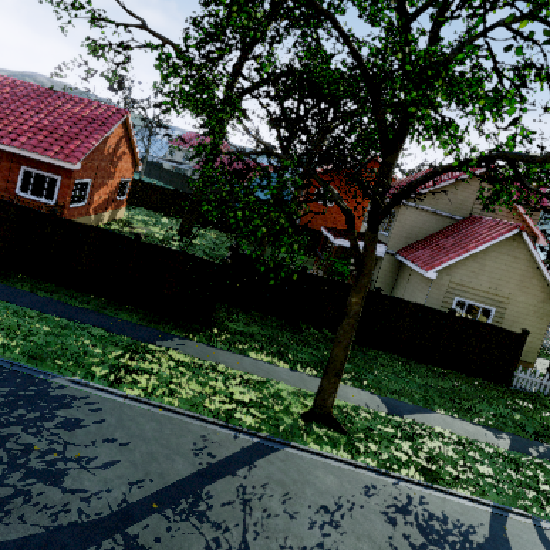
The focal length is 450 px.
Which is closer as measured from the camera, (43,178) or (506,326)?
(43,178)

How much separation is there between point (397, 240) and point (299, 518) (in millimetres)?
20727

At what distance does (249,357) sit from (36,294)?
7.24m

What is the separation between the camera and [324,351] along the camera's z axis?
17.4m

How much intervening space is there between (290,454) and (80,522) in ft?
16.3

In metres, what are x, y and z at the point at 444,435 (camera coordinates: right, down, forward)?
(4.78, 4.50, 14.06)

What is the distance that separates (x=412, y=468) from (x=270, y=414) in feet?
11.9

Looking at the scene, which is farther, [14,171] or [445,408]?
[14,171]

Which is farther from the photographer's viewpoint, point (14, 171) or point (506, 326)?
point (506, 326)

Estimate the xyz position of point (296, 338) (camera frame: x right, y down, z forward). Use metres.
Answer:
(0.73, 2.31, 17.65)

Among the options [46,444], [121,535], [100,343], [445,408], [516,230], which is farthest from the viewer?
[516,230]

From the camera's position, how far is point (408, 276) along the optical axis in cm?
2610

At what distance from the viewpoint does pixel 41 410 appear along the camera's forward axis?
943cm

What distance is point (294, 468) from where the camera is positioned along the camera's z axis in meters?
10.4

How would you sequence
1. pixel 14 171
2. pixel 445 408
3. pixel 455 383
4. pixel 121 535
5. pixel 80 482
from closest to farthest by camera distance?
pixel 121 535 < pixel 80 482 < pixel 445 408 < pixel 455 383 < pixel 14 171

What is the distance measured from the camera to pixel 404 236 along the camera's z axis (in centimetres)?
2741

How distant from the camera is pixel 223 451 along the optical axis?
400 inches

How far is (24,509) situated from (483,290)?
838 inches

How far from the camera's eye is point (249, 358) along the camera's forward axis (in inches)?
587

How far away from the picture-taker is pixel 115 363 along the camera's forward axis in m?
12.0

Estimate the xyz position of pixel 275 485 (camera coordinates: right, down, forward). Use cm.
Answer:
(-5, 415, 967)

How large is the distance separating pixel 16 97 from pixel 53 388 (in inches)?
771

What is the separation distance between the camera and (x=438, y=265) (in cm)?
2252
